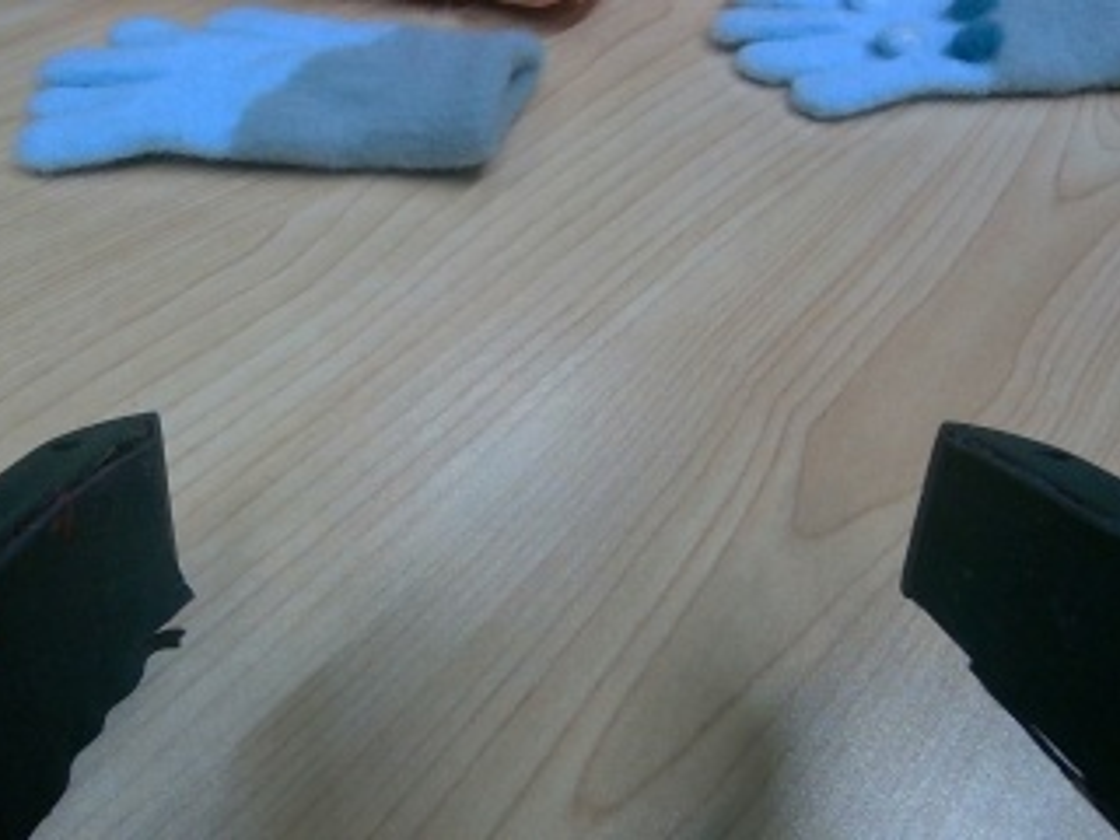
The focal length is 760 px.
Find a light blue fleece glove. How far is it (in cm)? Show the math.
Pixel: (271, 85)
Edges: (40, 89), (533, 89)
Span in the image = 533 - 40 = 493 px
Actual span ≈ 13.6 cm
Depth = focal length · actual span / span in the image = 760 · 13.6 / 493 = 21.0 cm
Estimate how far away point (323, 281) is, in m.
0.167
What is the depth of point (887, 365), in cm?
15.2
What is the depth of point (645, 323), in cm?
15.9
